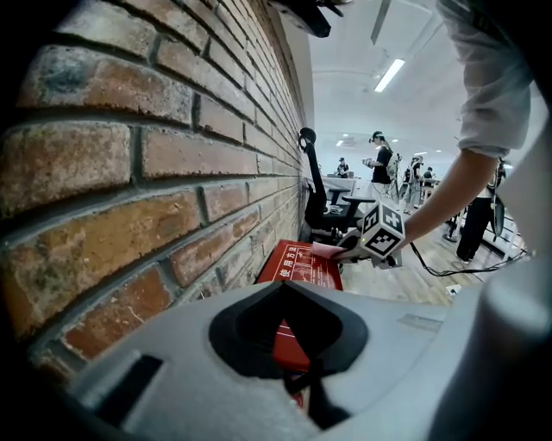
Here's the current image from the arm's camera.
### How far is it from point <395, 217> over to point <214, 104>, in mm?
365

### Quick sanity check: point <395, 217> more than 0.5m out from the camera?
No.

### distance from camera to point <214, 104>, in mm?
139

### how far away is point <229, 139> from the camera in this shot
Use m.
0.188

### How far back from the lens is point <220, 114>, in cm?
15.5

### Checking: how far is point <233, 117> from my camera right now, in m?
0.185

